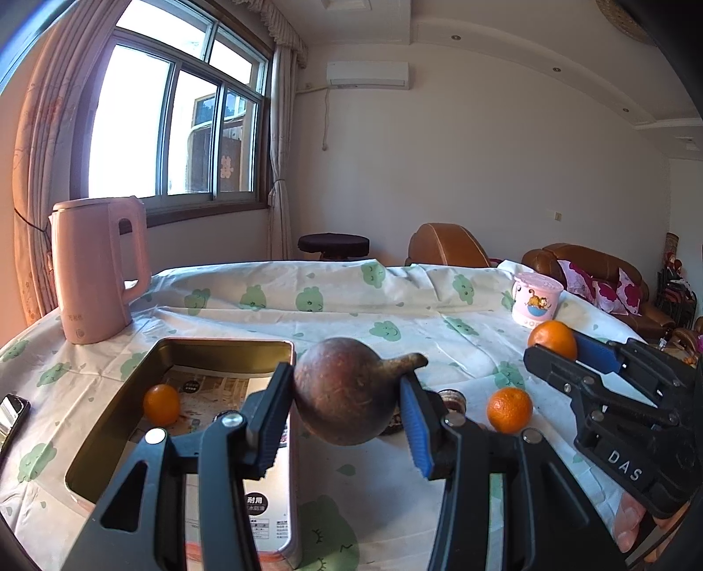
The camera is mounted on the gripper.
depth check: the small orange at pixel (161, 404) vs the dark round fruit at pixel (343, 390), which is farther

The small orange.

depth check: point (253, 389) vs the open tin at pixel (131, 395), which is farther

Point (253, 389).

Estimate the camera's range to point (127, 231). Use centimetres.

About 90.2cm.

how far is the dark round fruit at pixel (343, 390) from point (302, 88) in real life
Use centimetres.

About 294.5cm.

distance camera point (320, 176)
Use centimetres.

About 238.6cm.

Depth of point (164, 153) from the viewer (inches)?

About 41.3in.

